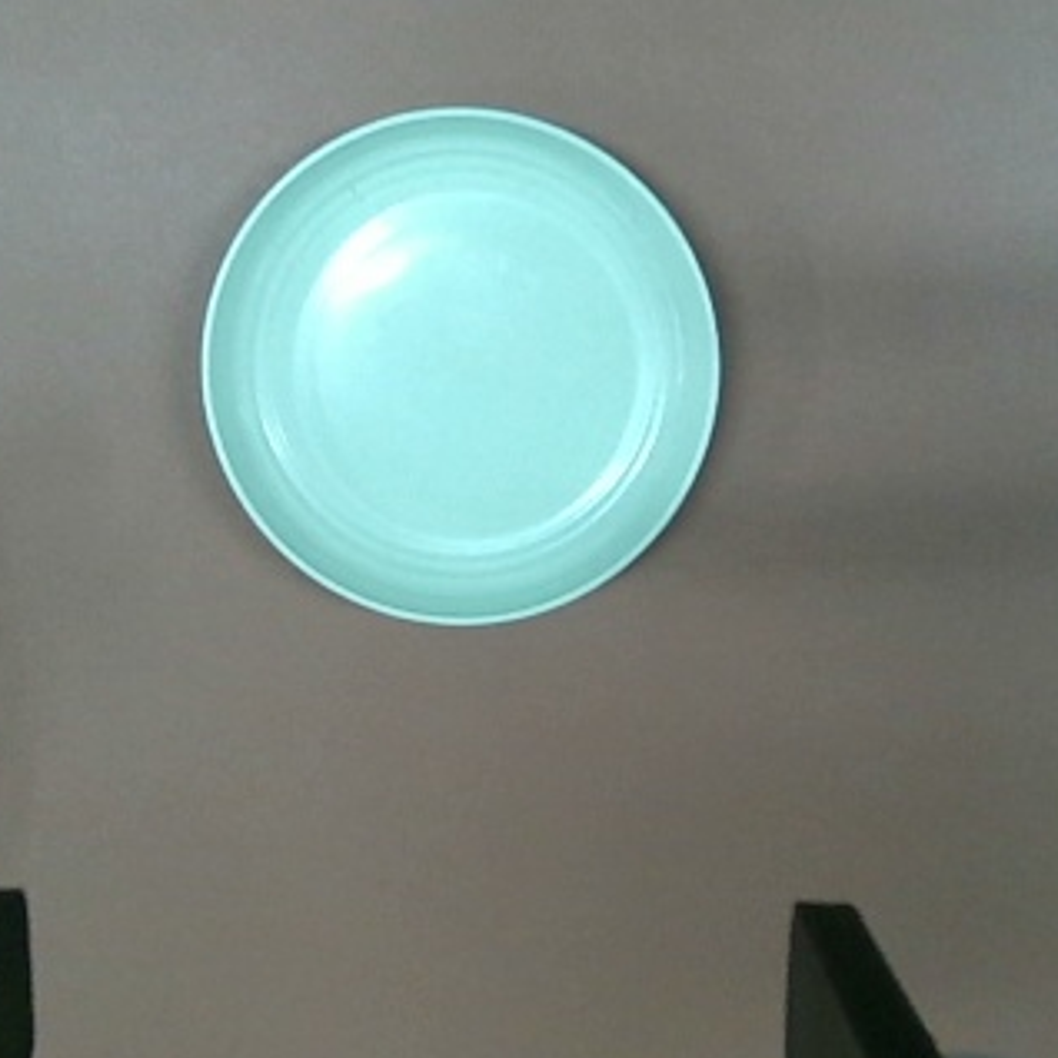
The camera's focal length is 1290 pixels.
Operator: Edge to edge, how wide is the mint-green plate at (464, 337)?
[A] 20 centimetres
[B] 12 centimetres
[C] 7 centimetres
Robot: [A]
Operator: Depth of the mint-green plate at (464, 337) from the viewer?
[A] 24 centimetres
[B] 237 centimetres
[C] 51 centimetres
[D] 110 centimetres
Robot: [C]
